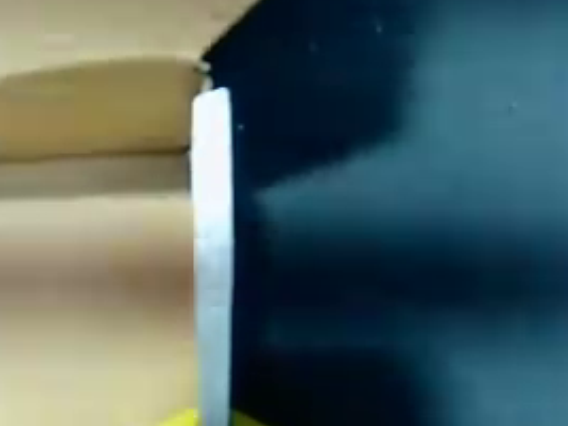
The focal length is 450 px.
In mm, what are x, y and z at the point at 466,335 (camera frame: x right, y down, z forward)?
(52, 32, 113)

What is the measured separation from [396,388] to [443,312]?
0.93 inches

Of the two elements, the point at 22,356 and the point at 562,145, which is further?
the point at 562,145

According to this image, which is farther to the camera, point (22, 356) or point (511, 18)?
point (511, 18)

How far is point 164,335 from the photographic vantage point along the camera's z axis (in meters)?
0.100

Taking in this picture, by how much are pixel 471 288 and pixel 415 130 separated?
1.76 inches

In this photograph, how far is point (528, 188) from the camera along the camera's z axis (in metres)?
0.119

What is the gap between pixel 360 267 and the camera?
11.0 cm

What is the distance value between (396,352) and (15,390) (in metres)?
0.101

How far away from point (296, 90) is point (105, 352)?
0.081 metres

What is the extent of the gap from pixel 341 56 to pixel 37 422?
0.126m

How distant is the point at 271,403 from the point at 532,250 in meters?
0.087

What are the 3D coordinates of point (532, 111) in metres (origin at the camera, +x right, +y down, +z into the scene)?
(0.079, -0.032, 0.121)

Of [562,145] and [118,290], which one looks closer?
[118,290]

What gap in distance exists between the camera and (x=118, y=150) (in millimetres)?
101

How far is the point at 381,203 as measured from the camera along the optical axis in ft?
0.369

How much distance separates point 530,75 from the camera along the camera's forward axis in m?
0.122

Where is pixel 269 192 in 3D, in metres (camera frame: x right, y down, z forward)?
(-0.004, -0.005, 0.109)

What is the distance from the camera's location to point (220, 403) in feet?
0.236

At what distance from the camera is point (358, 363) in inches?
4.29

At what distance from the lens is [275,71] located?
11.2 centimetres
